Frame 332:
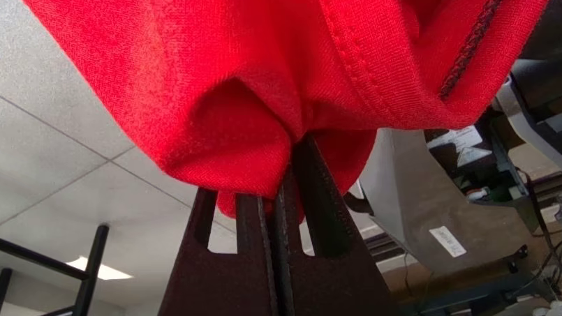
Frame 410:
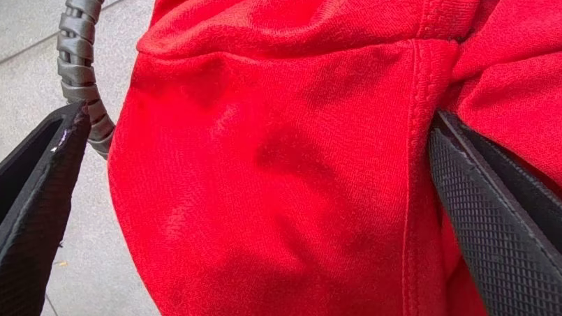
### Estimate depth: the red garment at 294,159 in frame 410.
Approx. 4.7 in

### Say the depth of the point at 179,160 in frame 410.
Approx. 5.0 in

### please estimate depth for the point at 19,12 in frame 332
Approx. 21.9 in

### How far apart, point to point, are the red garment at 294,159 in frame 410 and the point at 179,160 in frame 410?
Approx. 1.3 in

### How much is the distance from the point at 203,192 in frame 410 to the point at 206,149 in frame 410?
Approx. 0.5 in

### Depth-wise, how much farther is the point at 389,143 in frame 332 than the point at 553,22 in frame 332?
Approx. 4.8 in

